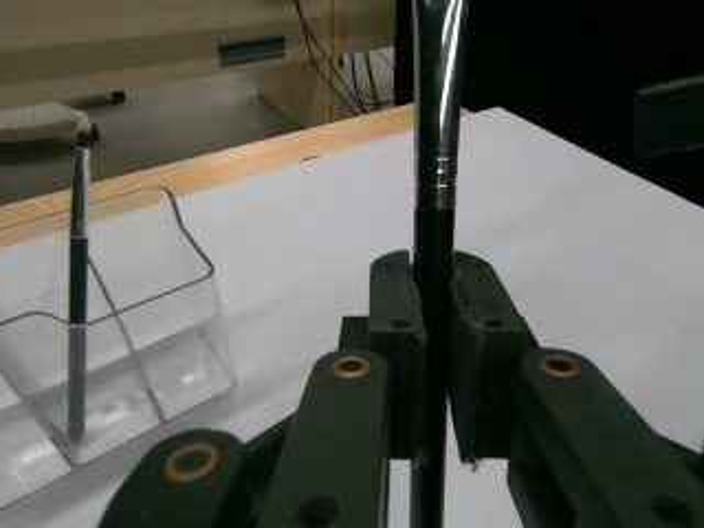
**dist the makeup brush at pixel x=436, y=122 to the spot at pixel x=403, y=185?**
Just about 372 mm.

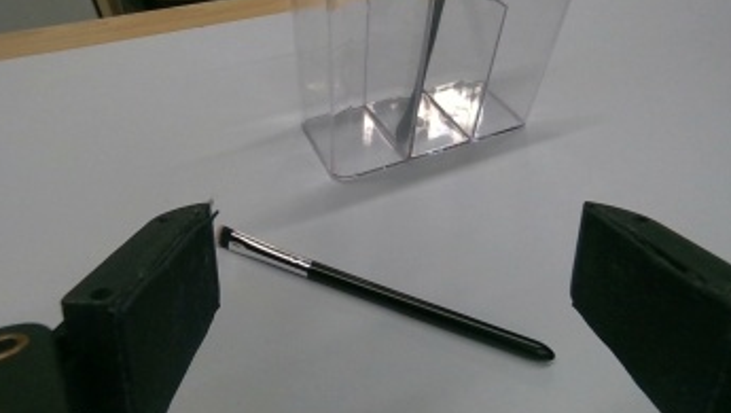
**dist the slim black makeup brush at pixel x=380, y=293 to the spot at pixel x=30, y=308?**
Just about 145 mm.

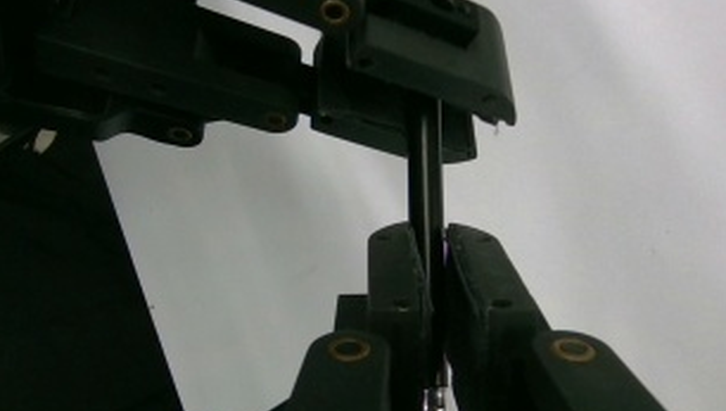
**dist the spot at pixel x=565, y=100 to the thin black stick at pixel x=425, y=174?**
Just about 142 mm.

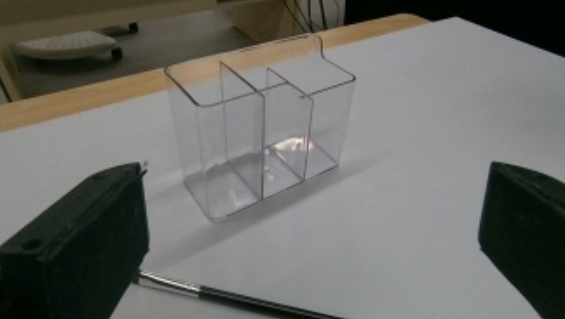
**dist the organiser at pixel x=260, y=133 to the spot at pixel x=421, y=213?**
Just about 143 mm.

